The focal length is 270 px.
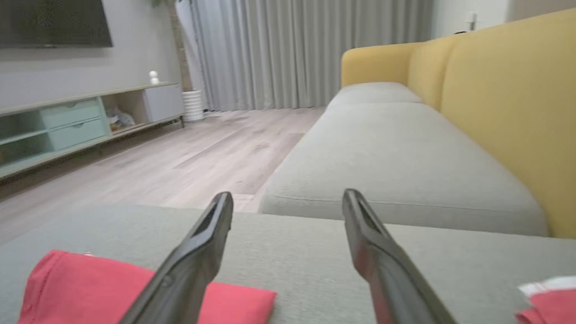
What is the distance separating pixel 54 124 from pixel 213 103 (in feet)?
7.938

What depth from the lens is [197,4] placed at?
367.9cm

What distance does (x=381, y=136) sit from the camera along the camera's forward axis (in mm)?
826

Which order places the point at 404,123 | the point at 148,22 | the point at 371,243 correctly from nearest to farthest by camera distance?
the point at 371,243 → the point at 404,123 → the point at 148,22

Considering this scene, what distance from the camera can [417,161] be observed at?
624 mm

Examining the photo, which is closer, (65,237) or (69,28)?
(65,237)

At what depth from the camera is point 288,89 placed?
375.7cm

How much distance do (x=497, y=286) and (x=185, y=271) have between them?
0.308 m

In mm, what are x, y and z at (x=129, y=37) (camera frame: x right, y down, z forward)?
(-1598, -1255, 2743)

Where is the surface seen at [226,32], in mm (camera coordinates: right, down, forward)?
(-831, -1734, 3712)

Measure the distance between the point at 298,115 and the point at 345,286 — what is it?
3.027 meters

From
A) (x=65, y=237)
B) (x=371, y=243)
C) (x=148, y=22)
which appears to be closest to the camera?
(x=371, y=243)

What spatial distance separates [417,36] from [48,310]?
3786 millimetres

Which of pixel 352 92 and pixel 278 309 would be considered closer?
pixel 278 309

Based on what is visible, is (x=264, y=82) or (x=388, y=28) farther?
(x=264, y=82)

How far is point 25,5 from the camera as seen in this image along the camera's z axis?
1797 mm

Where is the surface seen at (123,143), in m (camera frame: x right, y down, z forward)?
(-1.588, -0.178, 2.596)

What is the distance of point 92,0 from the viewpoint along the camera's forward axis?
228.1 centimetres

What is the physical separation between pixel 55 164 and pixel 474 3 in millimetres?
3325

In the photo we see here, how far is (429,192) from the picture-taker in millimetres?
518

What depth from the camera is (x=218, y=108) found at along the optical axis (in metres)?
4.092

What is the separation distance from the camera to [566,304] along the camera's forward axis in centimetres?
19.1

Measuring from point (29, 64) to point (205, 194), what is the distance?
1.769 metres
